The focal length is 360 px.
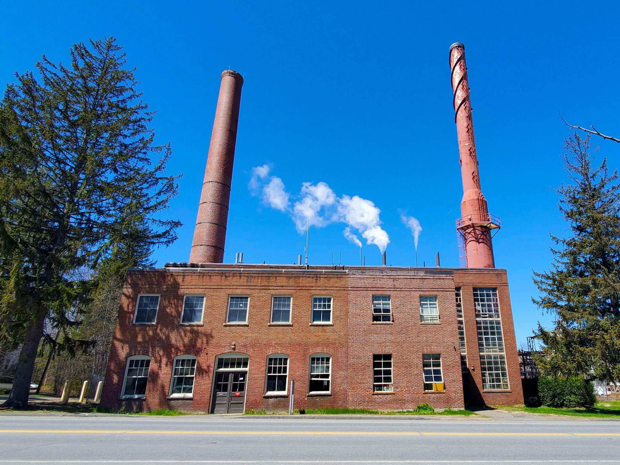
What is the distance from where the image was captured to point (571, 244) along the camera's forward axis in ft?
66.3

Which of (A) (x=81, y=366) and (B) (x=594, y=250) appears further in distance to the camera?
(A) (x=81, y=366)

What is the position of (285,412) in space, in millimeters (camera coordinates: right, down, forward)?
(-1168, 8638, 17277)

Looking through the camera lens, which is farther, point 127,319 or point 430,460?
point 127,319

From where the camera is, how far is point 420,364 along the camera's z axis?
18420mm

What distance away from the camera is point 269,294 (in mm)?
19823

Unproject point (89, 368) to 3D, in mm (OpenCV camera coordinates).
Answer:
(-17854, 11063, 29978)

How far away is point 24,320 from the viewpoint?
57.9 feet

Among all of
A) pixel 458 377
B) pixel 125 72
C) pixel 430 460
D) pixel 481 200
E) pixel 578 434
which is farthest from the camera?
pixel 481 200

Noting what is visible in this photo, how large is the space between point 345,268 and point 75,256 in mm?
14637

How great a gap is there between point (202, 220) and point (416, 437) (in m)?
23.8

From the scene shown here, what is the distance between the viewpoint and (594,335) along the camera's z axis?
18057 mm

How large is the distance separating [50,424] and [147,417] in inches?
153

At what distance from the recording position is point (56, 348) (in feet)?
66.2

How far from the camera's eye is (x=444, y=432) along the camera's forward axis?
10.1m

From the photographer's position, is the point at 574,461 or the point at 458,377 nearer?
the point at 574,461

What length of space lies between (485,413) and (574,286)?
8.64 metres

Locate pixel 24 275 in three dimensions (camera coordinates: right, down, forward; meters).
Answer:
(-13.65, 2.07, 17.82)

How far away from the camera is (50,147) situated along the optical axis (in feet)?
66.6

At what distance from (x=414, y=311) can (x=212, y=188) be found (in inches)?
762

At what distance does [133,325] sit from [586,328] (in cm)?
2399

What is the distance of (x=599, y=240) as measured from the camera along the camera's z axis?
63.1ft

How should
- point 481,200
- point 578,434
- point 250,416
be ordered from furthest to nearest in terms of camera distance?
point 481,200
point 250,416
point 578,434
